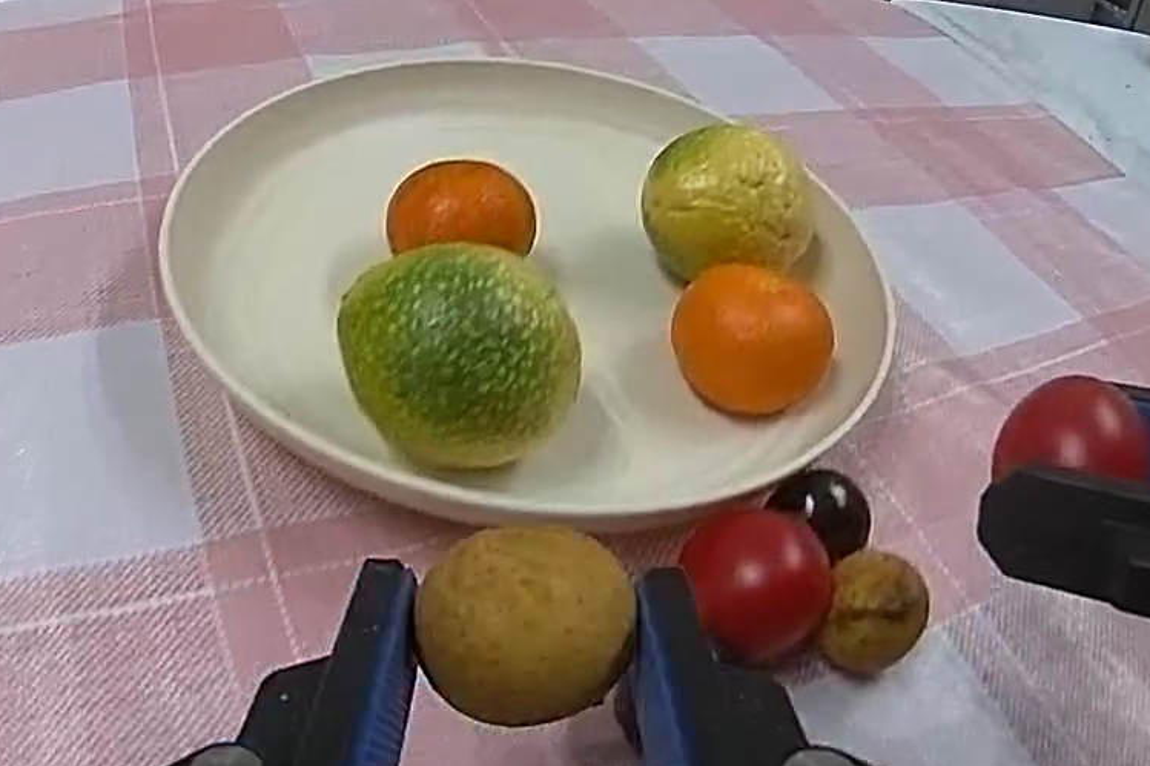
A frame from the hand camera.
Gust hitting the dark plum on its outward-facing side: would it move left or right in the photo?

Left.

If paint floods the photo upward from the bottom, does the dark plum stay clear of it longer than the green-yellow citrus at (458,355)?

No.

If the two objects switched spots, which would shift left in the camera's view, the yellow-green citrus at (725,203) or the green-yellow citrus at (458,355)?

The yellow-green citrus.

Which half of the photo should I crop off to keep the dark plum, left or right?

Left.

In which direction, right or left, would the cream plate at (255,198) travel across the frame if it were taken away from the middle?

Left.

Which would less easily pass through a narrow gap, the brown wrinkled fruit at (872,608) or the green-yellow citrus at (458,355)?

The green-yellow citrus.

